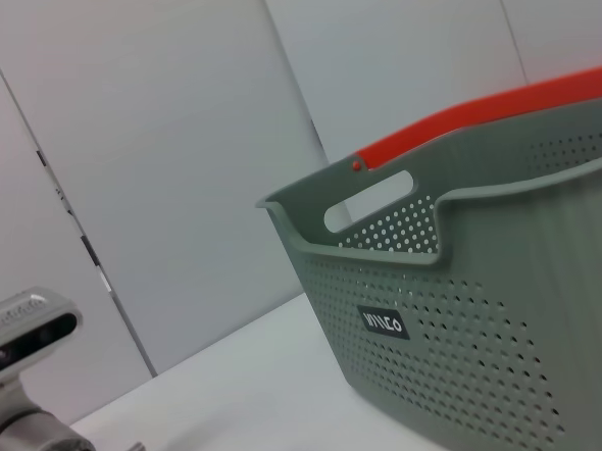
[request] Is the spot at pixel (370, 274) more remote from the camera than the spot at pixel (482, 15)?
[1] Yes [2] No
[reply] [2]
[request] How far off is the spot at pixel (209, 185) from the spot at pixel (312, 221)?
[1] 0.314 meters [2] 0.148 meters [3] 0.070 meters
[reply] [1]
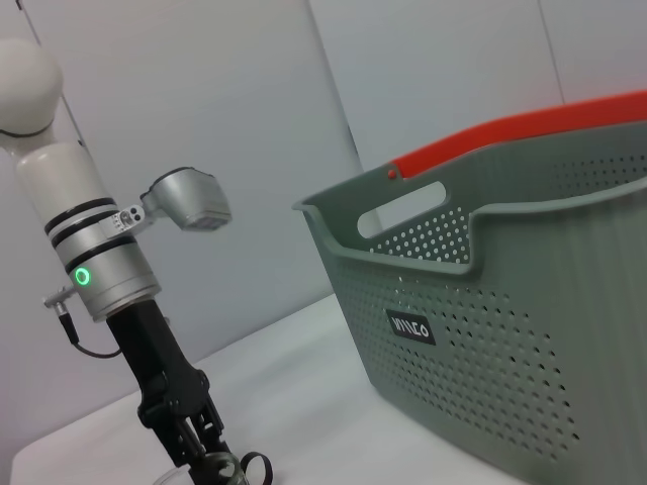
[request] Is the spot at pixel (446, 320) more remote from the camera than the spot at pixel (531, 99)?
[1] No [2] Yes
[reply] [1]
[request] How far off is the spot at pixel (457, 274) from the spot at pixel (66, 51)?
[1] 1.248 meters [2] 0.644 meters [3] 0.332 meters
[reply] [2]
